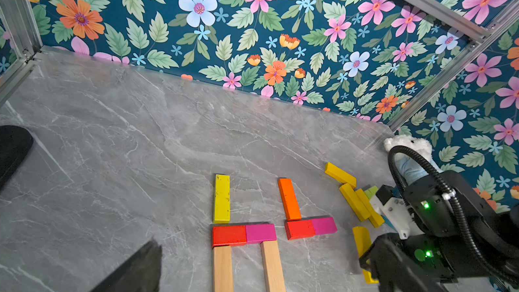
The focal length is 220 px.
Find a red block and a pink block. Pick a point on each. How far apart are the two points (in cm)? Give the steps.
Red block: at (227, 235), depth ≈ 38.3 cm
Pink block: at (261, 232), depth ≈ 41.0 cm
Offset in the image plane ≈ 6.0 cm
Depth offset = 41.0 − 38.3 = 2.7 cm
Straight-line distance = √(offset in the image plane² + depth offset²) = √(6.0² + 2.7²) = 6.6 cm
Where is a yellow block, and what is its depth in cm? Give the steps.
Pixel: (333, 171)
Edge pixels: (326, 167), (356, 184)
Apparent size = √((356 − 326)² + (184 − 167)²) = 34 px
Physical size ≈ 9.6 cm
Distance = focal length × physical size / apparent size = 220 × 9.6 / 34 = 62.1 cm
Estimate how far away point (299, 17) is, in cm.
57.5
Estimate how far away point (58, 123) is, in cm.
40.6
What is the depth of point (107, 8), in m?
0.49
